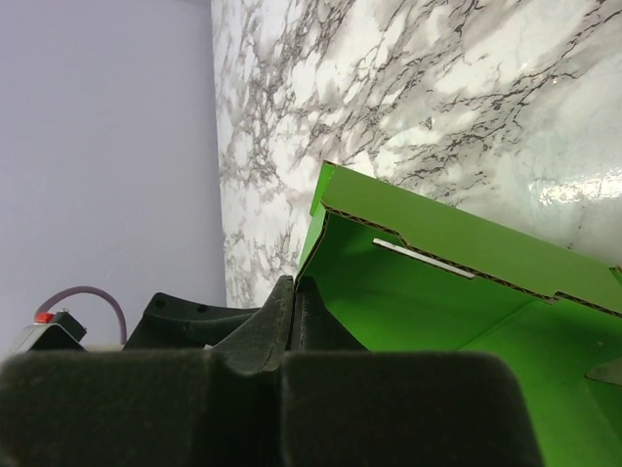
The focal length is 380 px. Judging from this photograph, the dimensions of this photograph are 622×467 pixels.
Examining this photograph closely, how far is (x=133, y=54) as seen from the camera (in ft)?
2.41

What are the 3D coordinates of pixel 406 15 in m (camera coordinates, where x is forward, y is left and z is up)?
(0.203, -0.051, 0.116)

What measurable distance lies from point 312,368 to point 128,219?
76.8cm

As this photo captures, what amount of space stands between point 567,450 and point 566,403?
0.02 meters

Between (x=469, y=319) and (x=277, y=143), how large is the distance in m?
0.31

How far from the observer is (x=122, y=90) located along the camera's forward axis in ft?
2.38

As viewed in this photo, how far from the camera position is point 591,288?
4.15 inches

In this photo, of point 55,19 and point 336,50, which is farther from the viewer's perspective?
point 55,19

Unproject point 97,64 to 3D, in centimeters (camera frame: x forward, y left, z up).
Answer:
(70.8, 39.7, 31.3)

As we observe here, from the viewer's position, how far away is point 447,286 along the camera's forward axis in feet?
0.47

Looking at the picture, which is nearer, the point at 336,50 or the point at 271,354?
the point at 271,354

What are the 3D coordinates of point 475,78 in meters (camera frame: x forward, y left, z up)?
(0.163, -0.070, 0.066)

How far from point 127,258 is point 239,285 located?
244 millimetres

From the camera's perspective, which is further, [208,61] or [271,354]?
[208,61]

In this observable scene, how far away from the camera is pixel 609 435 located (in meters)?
0.12

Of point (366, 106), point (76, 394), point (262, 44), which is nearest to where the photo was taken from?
point (76, 394)

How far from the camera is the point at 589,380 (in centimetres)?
12.3

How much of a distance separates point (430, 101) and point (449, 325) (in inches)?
4.29

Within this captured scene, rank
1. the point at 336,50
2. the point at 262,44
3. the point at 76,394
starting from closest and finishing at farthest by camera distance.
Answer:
the point at 76,394 → the point at 336,50 → the point at 262,44

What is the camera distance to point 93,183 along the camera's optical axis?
69.9 centimetres

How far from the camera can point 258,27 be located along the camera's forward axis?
0.46 metres

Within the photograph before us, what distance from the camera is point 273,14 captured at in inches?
15.97

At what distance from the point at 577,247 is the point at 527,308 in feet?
0.09
